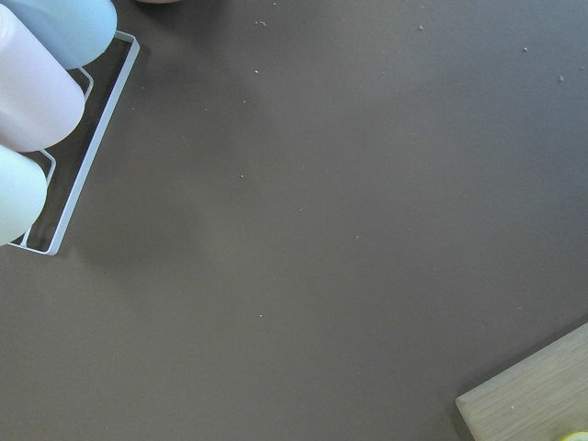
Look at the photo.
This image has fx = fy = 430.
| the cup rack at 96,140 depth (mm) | 411 |
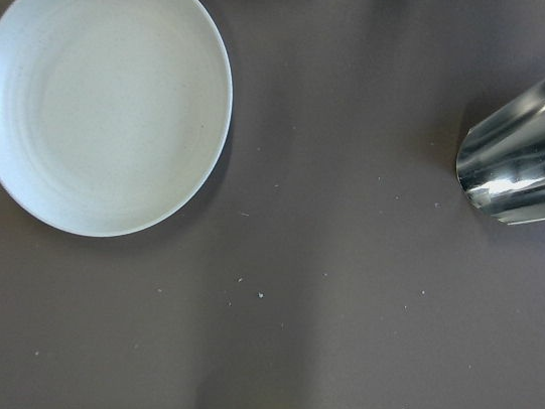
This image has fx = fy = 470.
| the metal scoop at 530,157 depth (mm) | 308 |
